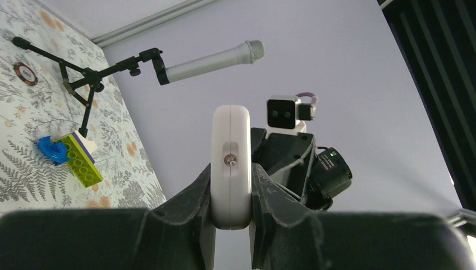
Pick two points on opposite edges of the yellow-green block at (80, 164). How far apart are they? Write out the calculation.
True size ≈ 9.4 cm
Endpoints: (62, 138), (94, 184)
Size in pixels = √((94 − 62)² + (184 − 138)²) = 56 px
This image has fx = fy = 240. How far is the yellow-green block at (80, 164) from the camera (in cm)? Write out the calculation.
Distance from the camera = focal length × true size / size in pixels = 240 × 9.4 / 56 = 40.3 cm
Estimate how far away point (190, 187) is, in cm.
10.4
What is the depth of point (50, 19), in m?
0.553
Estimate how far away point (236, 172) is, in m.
0.099
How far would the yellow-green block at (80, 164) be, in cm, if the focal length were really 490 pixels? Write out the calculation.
Distance from the camera = focal length × true size / size in pixels = 490 × 9.4 / 56 = 82.2 cm
